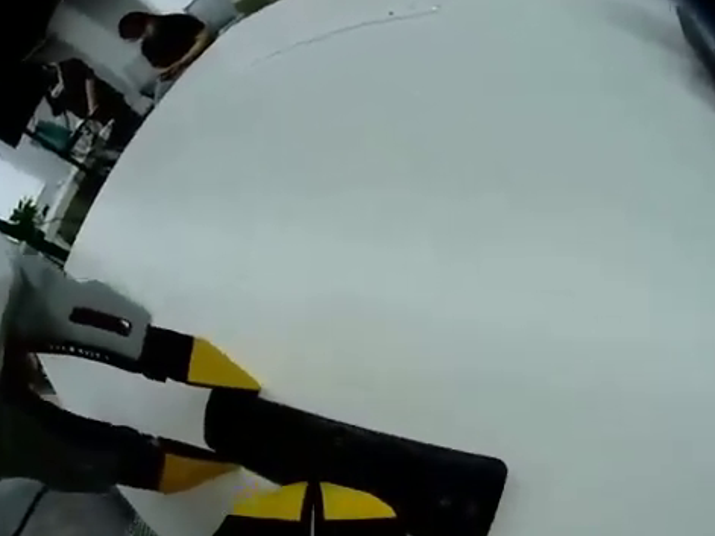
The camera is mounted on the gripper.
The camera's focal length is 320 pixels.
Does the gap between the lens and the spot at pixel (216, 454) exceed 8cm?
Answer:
yes
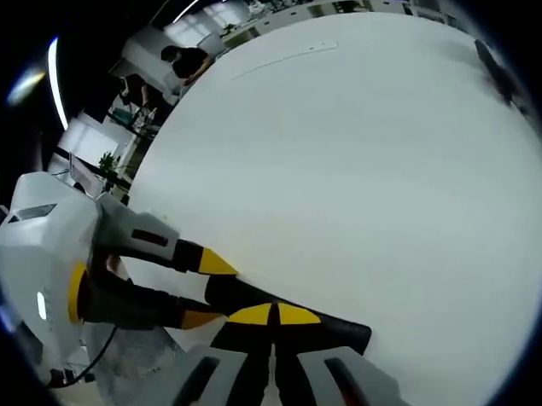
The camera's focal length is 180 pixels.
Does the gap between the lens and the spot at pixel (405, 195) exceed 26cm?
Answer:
no
